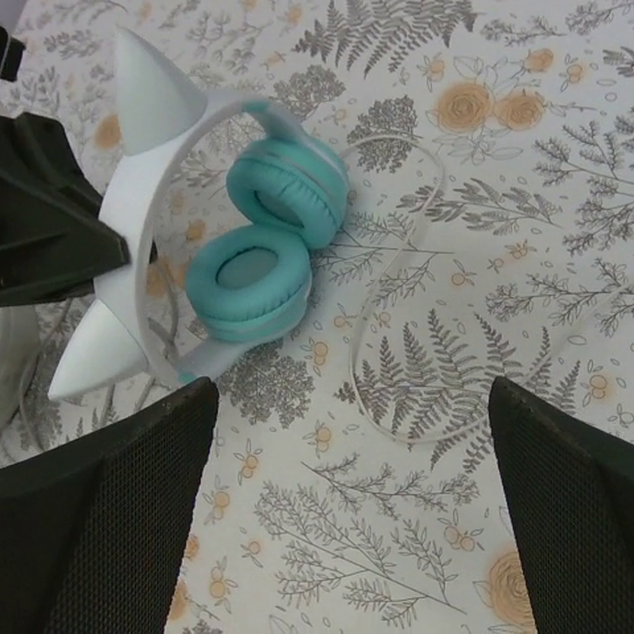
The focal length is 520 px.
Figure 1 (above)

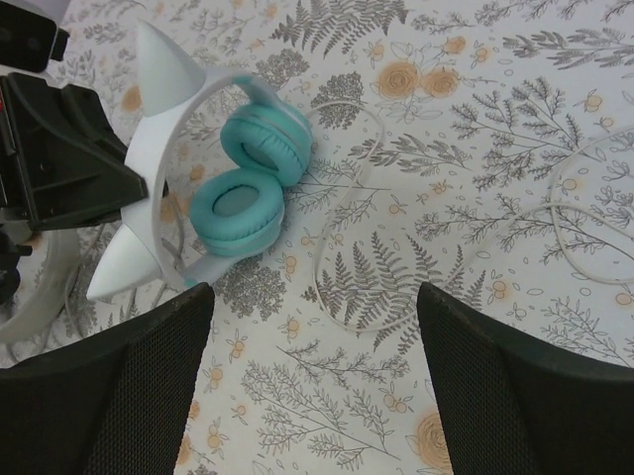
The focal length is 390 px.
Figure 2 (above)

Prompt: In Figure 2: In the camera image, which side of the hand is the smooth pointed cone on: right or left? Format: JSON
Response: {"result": "left"}

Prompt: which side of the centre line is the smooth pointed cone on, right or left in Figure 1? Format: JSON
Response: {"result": "left"}

